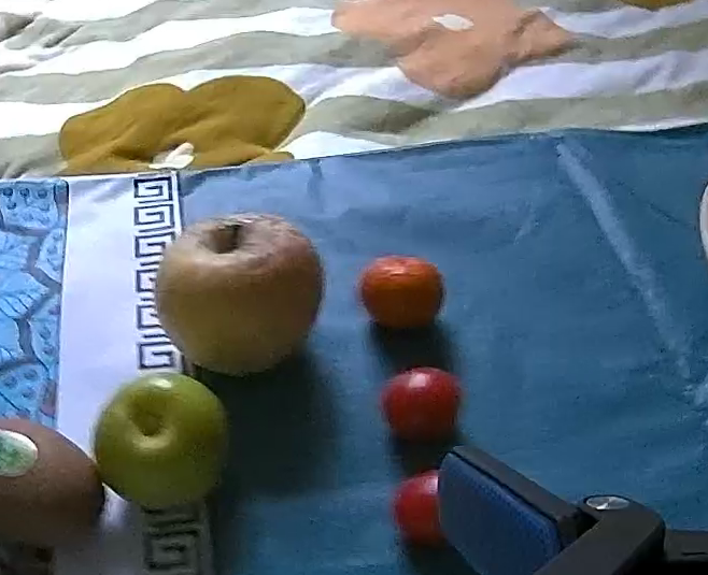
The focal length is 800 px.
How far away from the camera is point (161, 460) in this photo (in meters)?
0.279

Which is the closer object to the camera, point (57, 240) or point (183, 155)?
point (57, 240)

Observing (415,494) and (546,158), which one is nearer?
(415,494)

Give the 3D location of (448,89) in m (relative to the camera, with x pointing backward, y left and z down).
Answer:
(-0.871, -0.109, -0.217)

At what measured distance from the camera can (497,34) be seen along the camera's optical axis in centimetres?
95.1

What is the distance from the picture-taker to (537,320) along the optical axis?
38.9 centimetres

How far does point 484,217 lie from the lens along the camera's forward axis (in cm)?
43.7

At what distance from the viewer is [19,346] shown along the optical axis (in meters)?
0.357

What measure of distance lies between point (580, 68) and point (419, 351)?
2.190 ft

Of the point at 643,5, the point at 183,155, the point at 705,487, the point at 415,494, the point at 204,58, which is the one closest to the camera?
the point at 415,494

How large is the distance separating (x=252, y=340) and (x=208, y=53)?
0.622 m

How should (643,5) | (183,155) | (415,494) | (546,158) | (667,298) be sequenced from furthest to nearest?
(643,5) > (183,155) > (546,158) > (667,298) > (415,494)

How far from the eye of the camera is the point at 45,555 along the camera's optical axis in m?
0.285

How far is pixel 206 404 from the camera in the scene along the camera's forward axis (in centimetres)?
29.3

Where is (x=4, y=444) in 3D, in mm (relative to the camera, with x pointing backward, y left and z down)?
(-278, 130, 61)

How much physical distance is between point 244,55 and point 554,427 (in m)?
0.646

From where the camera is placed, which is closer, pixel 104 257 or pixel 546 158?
pixel 104 257

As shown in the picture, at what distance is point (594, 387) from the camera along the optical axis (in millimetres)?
360

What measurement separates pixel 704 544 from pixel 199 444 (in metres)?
0.217

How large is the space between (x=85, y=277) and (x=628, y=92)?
2.333 ft

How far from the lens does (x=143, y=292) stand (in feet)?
1.271

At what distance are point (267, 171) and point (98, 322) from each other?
0.141 meters

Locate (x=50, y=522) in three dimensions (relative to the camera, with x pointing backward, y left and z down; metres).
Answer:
(-0.275, 0.111, 0.089)
